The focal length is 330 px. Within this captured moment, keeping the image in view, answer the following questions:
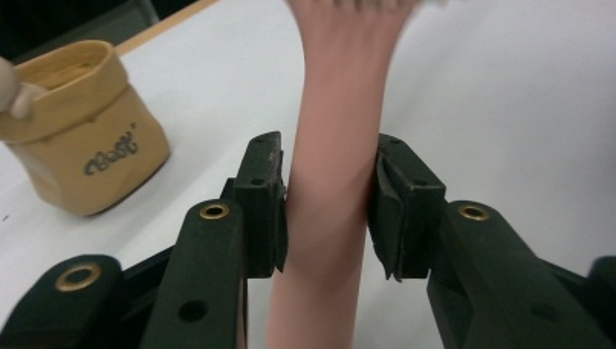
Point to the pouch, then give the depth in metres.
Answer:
[84,136], 0.175 metres

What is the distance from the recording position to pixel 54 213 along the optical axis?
0.699 ft

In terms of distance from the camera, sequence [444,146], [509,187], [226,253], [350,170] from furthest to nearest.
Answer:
[444,146], [509,187], [350,170], [226,253]

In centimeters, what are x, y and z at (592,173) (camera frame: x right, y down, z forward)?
(14.5, 0.0, 17.1)

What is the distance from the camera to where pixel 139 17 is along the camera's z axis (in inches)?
61.50

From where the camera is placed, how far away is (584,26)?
10.54 inches

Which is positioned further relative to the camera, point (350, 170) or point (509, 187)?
point (509, 187)

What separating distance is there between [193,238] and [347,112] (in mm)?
50

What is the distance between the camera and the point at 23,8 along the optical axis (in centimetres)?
125.5

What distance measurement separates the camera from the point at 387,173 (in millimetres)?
89

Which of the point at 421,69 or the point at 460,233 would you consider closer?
the point at 460,233

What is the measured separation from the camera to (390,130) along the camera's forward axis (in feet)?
0.707

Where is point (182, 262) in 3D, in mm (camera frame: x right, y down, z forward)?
(-23, 16, 60)

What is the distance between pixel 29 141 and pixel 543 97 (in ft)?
0.987

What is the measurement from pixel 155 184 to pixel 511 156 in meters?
0.217

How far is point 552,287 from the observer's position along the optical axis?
0.055 metres

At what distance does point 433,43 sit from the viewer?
28.3 centimetres
